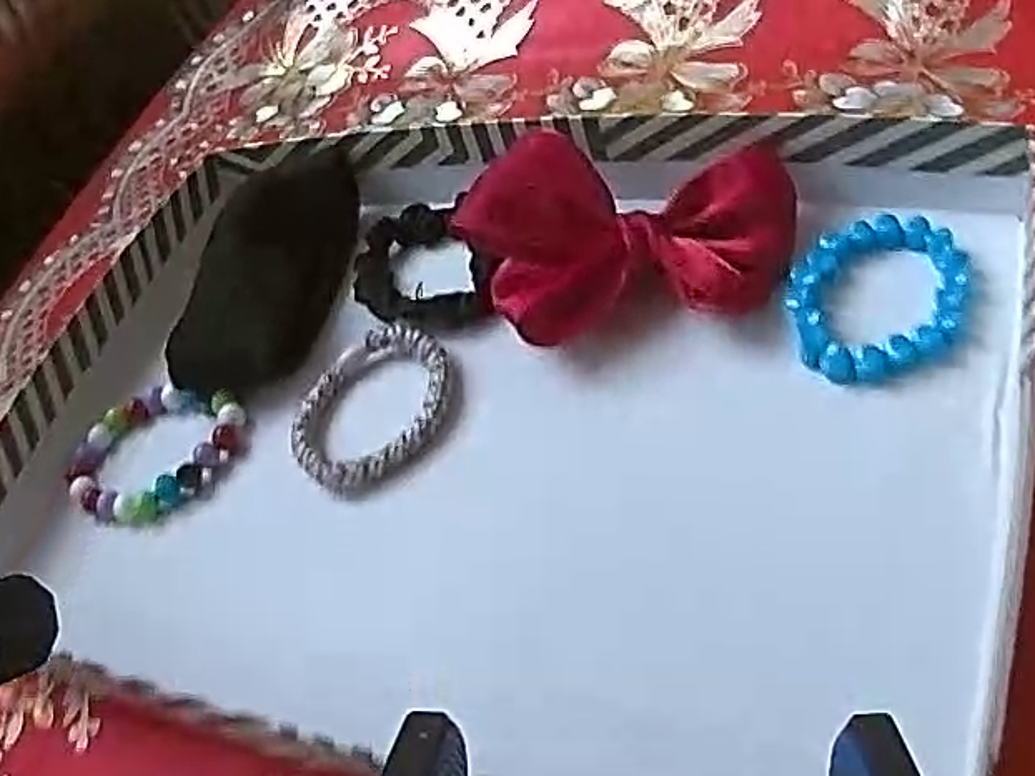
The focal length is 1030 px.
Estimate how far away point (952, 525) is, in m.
0.251
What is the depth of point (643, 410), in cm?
29.8
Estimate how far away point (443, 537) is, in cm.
28.8
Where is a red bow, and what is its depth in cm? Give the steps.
Position in the image: (543, 215)
Opposite edges: (473, 250), (794, 193)
Apparent size = √((794 − 473)² + (250 − 193)²) = 326 px
Real size ≈ 10.6 cm
Depth = focal length × real size ÷ apparent size = 1030 × 10.6 ÷ 326 = 33.5 cm
